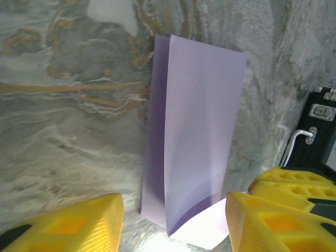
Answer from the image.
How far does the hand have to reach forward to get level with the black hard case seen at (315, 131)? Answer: 11.4 inches
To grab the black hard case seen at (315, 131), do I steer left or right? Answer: Right
